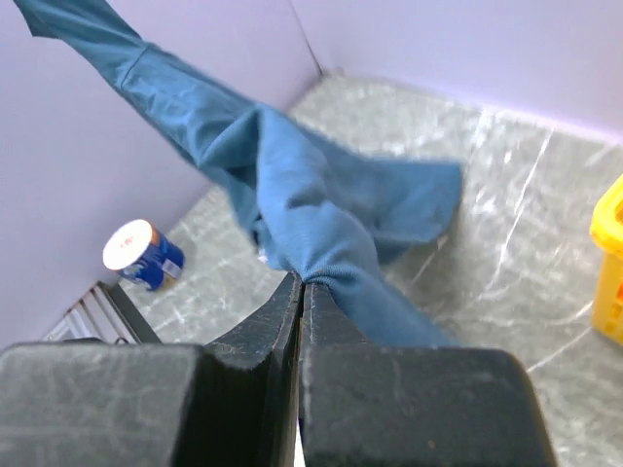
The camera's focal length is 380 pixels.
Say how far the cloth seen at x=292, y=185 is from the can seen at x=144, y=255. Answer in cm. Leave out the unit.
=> 57.7
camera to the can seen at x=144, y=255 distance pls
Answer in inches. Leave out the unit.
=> 26.5
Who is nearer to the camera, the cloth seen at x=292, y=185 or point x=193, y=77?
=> cloth seen at x=292, y=185
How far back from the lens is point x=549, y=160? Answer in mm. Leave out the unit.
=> 612
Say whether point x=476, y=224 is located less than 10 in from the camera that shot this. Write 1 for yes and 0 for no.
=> 0
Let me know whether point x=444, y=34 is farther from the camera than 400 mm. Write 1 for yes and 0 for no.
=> 1
